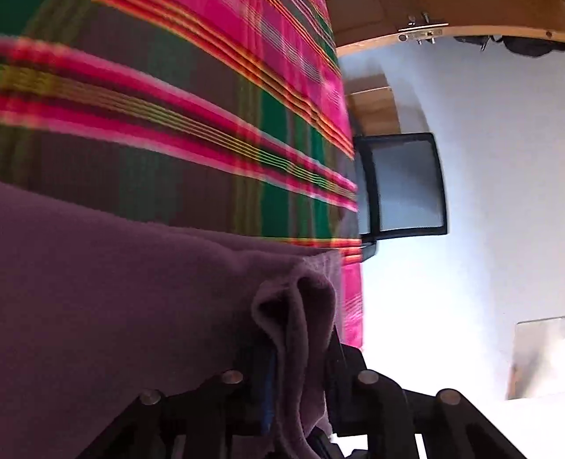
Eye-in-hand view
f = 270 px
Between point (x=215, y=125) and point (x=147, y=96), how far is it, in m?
0.049
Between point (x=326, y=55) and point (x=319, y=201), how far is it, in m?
0.257
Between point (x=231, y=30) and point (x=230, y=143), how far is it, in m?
0.102
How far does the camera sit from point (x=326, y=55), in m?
0.349
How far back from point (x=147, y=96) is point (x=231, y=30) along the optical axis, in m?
0.057
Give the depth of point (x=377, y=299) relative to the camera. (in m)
1.136
